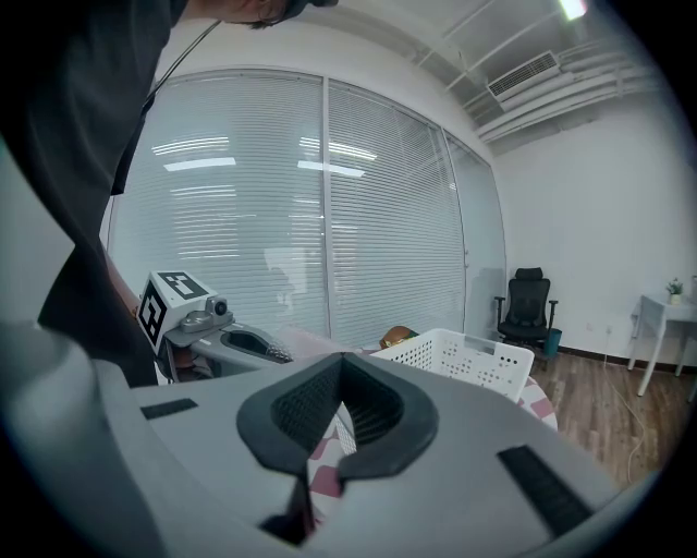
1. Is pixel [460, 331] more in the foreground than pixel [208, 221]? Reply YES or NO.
NO
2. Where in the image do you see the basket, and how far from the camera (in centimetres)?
[467, 354], 32.0 cm
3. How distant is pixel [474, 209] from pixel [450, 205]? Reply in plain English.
Around 42.3 cm.
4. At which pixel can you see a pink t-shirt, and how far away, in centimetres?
I can't spot any pink t-shirt.
